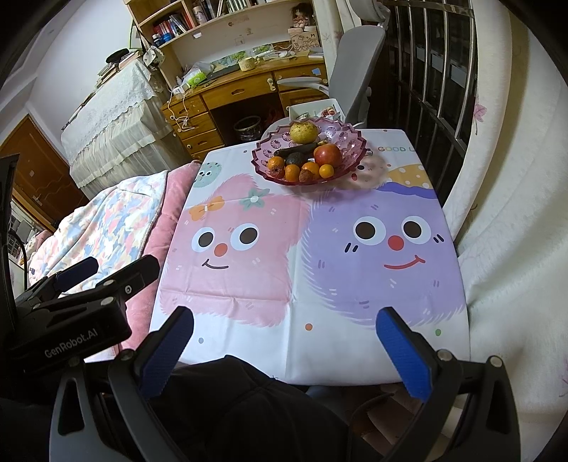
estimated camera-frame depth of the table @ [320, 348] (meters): 0.325
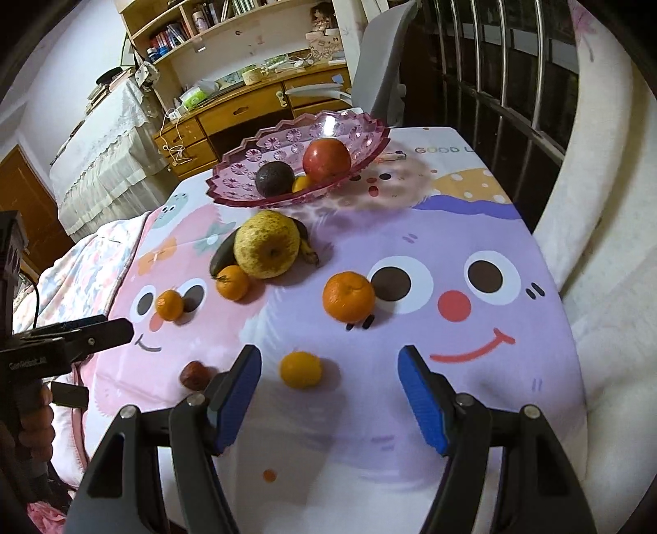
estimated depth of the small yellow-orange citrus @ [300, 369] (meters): 0.189
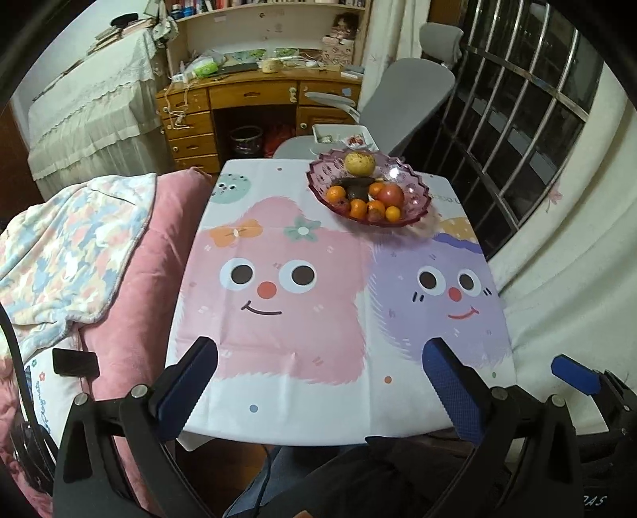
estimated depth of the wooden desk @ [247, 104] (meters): 1.063
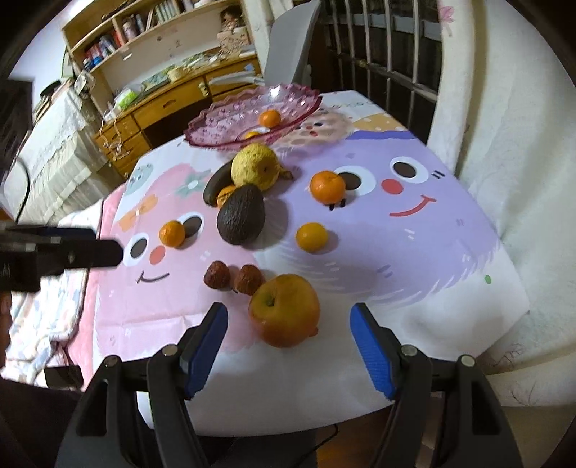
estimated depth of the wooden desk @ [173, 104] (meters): 0.944
